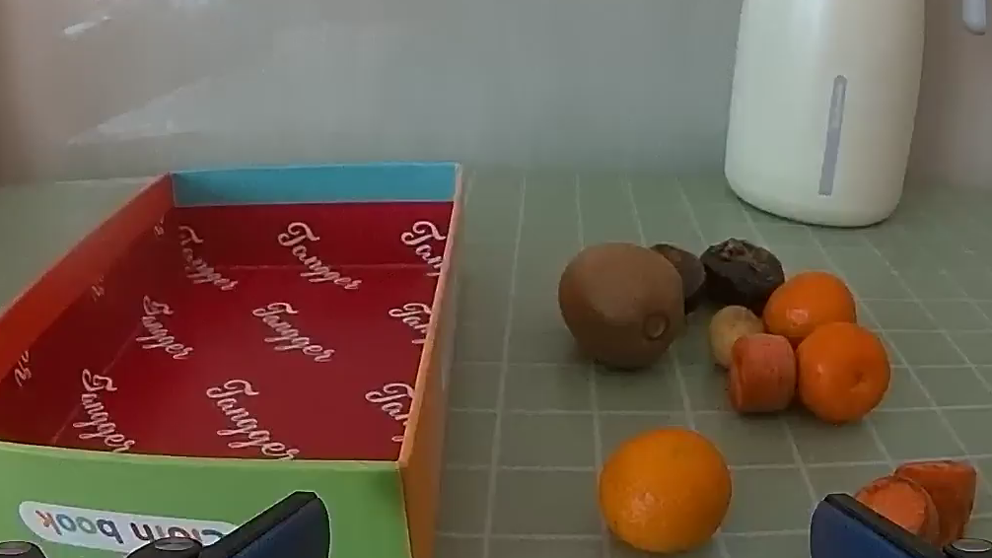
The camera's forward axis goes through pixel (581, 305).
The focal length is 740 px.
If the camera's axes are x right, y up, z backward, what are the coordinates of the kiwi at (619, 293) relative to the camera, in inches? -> (0.7, 0.5, -11.6)
